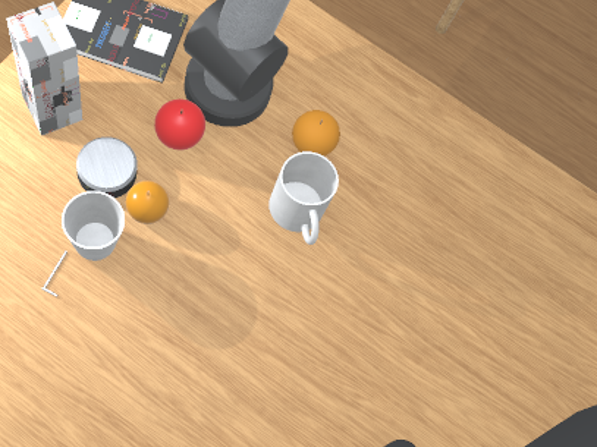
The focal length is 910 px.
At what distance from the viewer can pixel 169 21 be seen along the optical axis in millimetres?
1381

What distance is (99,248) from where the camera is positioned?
116.0cm

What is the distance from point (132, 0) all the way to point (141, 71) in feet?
0.41

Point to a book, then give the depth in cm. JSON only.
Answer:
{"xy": [123, 31], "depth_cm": 136.0}

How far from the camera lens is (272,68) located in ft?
4.17

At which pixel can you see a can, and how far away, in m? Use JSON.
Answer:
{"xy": [107, 166], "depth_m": 1.253}

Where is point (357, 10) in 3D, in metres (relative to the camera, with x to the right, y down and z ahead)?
(0.155, -0.571, 2.468)

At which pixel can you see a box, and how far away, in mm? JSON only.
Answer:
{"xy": [46, 68], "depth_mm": 1136}

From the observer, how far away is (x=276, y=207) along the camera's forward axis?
4.181ft

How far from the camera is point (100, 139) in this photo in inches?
49.82

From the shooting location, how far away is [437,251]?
1335 millimetres

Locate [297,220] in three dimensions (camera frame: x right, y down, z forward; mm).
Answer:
(-3, -4, 1267)

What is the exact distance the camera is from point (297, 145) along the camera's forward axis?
4.343 feet

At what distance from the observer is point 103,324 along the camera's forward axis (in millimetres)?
1206
